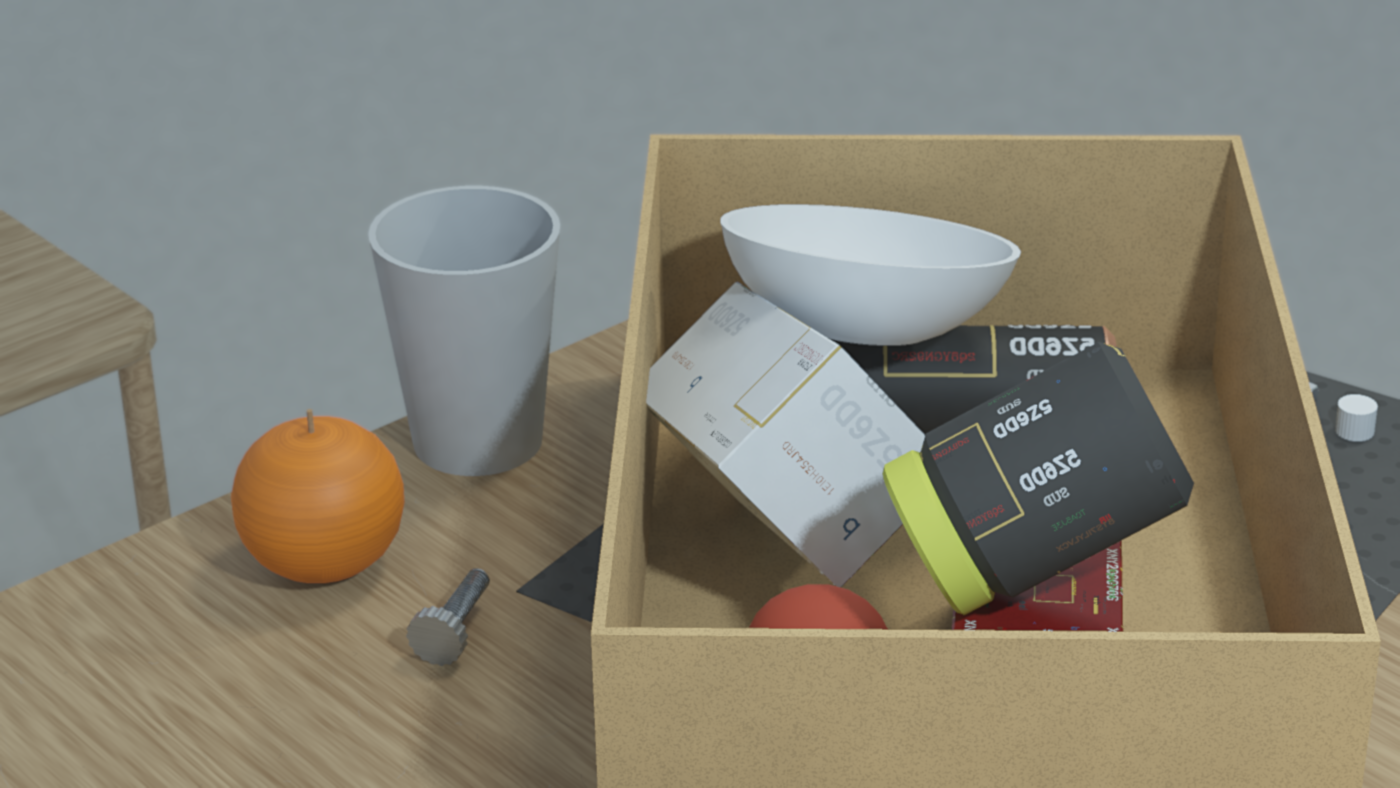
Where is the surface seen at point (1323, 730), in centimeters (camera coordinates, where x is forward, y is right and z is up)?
(98.0, 20.9, -11.3)

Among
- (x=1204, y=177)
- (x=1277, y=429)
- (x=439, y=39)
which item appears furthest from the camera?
(x=439, y=39)

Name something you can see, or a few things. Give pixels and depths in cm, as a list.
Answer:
- jar (1038, 479): 100.8 cm
- cup (470, 321): 123.1 cm

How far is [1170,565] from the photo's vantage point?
3.959 feet

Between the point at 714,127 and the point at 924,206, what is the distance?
244.4 cm

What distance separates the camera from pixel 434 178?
362.2cm

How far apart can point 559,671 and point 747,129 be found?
102.84 inches

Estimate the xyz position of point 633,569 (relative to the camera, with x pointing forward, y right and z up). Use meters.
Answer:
(1.126, -0.026, -0.068)

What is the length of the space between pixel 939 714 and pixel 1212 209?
1.308 ft

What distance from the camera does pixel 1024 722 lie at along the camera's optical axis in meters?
0.983

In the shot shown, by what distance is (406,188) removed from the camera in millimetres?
3599

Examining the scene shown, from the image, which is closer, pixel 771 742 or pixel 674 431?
pixel 771 742

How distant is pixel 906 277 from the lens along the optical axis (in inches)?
45.88

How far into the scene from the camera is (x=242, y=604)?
1200mm

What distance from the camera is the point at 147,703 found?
44.99 inches

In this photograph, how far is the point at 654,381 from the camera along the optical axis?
1215mm

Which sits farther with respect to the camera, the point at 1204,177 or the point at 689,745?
the point at 1204,177

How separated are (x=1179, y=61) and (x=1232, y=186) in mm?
2660
